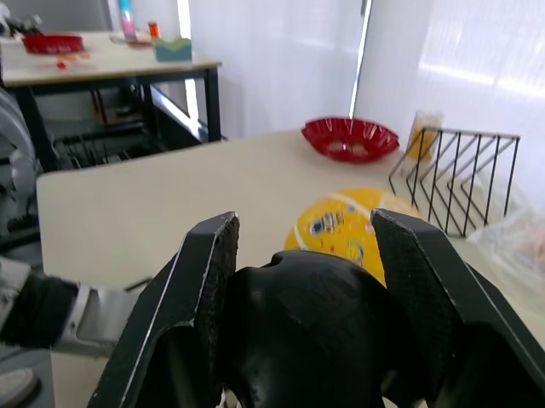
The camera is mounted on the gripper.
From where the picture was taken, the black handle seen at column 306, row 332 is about 2.5 inches away.
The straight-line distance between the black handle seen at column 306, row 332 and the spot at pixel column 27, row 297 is 11.8 inches.
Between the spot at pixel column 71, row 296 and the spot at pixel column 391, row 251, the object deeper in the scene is the spot at pixel column 71, row 296.
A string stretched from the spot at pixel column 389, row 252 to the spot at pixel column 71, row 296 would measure 11.8 inches.
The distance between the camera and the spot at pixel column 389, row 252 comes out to 3.4 inches.
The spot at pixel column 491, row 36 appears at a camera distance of 28.5 inches.
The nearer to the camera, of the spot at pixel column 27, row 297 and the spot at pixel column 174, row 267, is the spot at pixel column 174, row 267.
